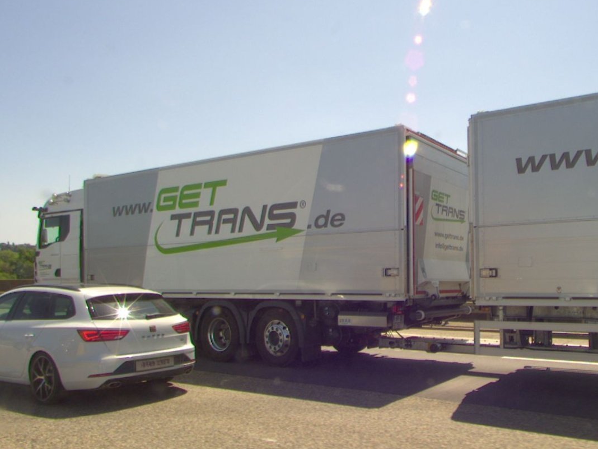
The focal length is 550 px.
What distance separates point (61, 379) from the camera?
687 cm

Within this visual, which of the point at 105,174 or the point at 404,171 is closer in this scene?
the point at 404,171

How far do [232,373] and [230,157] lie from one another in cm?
370

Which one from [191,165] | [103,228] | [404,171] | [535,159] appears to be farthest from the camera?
[103,228]

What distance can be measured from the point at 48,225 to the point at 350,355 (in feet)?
27.2

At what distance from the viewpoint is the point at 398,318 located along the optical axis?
26.5 ft

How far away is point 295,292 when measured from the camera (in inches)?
359

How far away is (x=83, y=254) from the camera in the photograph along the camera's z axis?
520 inches

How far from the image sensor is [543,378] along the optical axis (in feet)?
25.0

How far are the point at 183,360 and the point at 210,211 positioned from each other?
12.7 ft

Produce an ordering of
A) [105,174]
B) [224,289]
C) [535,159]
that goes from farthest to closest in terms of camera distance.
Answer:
[105,174], [224,289], [535,159]

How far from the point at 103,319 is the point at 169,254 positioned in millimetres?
4460

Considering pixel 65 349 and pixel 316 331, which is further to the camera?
pixel 316 331

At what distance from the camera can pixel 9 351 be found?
7.70m

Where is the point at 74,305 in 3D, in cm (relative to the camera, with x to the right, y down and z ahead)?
(-270, 98, 719)

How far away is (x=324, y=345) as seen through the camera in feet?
31.3

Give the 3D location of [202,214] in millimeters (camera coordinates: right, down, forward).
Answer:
(-1762, -152, 10792)

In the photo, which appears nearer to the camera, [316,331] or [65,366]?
[65,366]

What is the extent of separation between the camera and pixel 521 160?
690 cm

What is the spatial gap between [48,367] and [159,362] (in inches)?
53.1

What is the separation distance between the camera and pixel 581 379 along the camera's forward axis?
7.52 meters

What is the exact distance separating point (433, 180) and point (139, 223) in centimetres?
645

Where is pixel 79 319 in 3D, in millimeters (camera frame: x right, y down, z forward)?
(-2606, 1115, 7039)
